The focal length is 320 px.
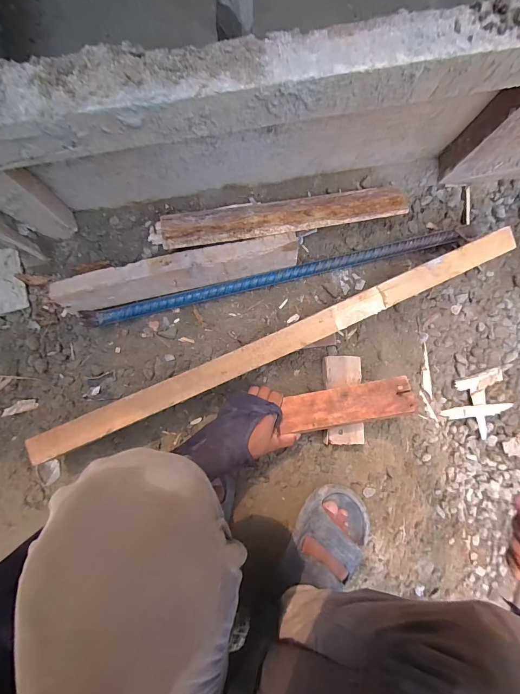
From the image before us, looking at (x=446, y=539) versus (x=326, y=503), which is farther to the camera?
(x=446, y=539)

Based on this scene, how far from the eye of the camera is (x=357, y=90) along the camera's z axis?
344 mm

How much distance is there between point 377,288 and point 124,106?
407 millimetres

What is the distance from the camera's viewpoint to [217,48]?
312mm

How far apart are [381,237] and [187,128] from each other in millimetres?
402

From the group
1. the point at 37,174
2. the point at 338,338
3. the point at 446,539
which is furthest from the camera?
the point at 446,539

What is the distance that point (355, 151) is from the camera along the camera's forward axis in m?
0.52

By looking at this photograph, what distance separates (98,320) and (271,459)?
0.39m

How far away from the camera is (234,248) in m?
0.54

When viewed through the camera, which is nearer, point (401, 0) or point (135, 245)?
point (135, 245)

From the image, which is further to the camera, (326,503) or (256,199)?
(256,199)

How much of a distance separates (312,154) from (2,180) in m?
0.42

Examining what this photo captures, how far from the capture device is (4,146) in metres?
0.33

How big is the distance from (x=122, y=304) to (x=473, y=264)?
1.981ft

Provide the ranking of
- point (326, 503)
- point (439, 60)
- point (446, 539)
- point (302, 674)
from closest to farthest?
point (302, 674), point (439, 60), point (326, 503), point (446, 539)

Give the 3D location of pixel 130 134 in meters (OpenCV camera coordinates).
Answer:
(-0.136, -0.222, 0.341)

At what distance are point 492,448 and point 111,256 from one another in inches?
37.26

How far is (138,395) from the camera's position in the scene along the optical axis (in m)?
0.50

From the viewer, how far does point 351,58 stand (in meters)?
0.32

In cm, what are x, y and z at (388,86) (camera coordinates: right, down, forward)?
(13.8, -27.7, 34.7)

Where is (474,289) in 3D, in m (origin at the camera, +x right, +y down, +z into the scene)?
(0.442, -0.119, 0.659)

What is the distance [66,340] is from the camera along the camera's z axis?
0.62 metres

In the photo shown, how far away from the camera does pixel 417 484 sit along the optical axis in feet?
2.16
